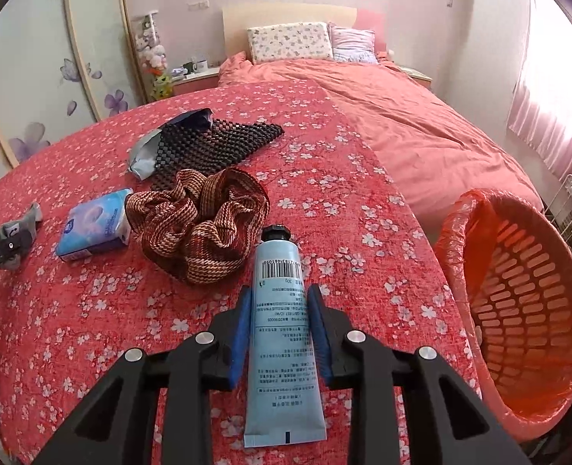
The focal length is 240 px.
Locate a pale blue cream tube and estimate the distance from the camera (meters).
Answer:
(282,349), 0.086 meters

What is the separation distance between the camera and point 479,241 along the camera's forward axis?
8.73 inches

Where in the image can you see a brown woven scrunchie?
(200, 221)

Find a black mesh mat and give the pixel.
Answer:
(212, 143)

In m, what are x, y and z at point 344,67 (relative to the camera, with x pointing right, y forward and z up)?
(0.410, 1.338, 1.136)

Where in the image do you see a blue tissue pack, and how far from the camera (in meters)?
(95, 229), 0.131 meters

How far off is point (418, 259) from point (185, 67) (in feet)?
7.001

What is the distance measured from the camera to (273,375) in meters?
0.077

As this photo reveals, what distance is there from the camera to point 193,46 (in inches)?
57.00

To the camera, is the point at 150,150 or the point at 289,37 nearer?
the point at 150,150

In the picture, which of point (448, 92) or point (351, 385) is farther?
point (448, 92)

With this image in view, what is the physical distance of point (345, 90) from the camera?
3.386 ft

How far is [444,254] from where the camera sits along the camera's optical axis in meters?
0.153

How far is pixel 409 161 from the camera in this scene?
23.59 inches

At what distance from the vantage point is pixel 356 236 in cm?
14.8

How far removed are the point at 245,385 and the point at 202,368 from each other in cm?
4.4

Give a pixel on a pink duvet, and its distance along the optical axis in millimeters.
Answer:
[398, 128], 759 millimeters

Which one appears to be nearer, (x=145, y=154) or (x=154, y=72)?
(x=145, y=154)

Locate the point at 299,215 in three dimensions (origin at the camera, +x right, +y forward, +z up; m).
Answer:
(0.009, 0.160, 0.011)

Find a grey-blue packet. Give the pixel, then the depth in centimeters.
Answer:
(144, 155), 18.1 centimeters

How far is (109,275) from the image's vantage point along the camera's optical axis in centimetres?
13.0

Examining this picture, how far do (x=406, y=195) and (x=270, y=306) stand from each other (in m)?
0.529

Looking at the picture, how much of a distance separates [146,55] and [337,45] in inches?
60.59
